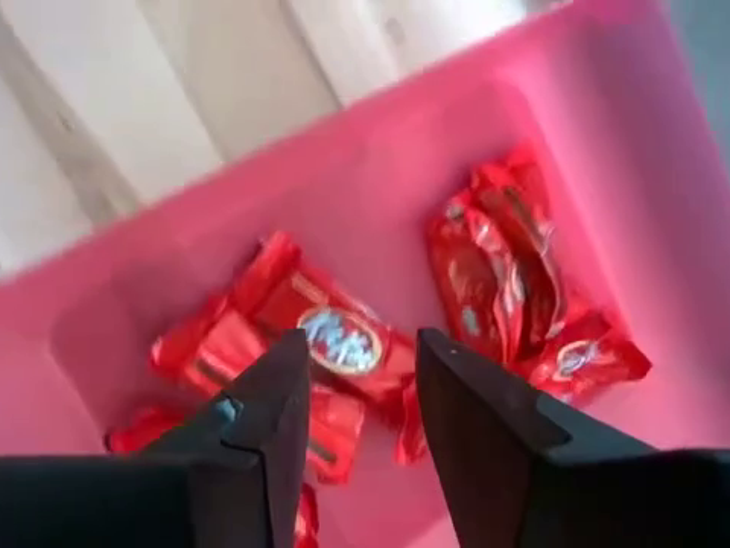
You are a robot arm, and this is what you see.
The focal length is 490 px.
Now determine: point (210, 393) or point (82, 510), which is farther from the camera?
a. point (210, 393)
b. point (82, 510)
a
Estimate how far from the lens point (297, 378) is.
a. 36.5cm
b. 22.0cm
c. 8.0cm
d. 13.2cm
c
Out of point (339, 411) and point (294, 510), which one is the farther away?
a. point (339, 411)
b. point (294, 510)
a
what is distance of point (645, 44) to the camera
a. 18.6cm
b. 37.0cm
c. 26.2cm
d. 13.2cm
a
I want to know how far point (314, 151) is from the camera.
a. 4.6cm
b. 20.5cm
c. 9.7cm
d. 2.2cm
b
